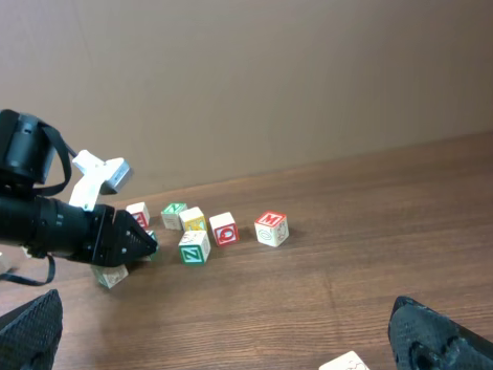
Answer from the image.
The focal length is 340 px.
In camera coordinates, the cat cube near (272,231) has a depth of 41.9 cm.
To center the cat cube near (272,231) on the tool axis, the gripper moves 5.6 cm to the right and 15.1 cm down.
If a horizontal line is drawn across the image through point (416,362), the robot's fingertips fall above it.
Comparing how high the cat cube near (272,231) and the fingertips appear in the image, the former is higher.
